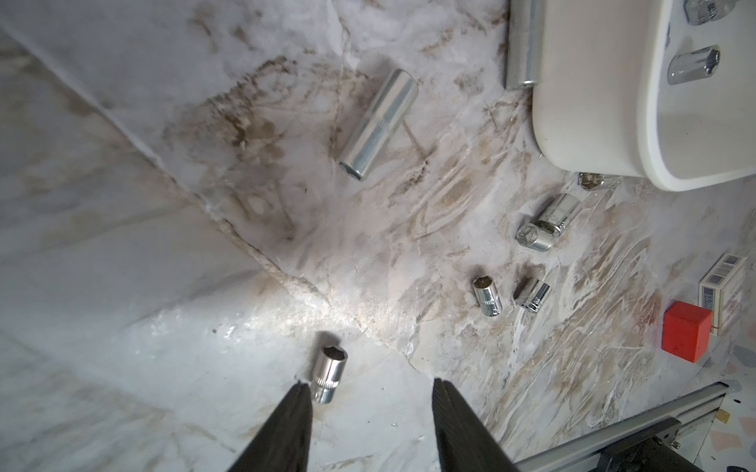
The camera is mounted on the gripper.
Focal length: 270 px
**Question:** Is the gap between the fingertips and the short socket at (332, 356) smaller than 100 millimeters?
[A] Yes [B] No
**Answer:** [A] Yes

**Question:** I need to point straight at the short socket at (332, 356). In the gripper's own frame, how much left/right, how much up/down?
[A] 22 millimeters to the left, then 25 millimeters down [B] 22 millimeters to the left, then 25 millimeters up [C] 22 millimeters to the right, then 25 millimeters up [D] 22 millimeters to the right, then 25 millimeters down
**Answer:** [A] 22 millimeters to the left, then 25 millimeters down

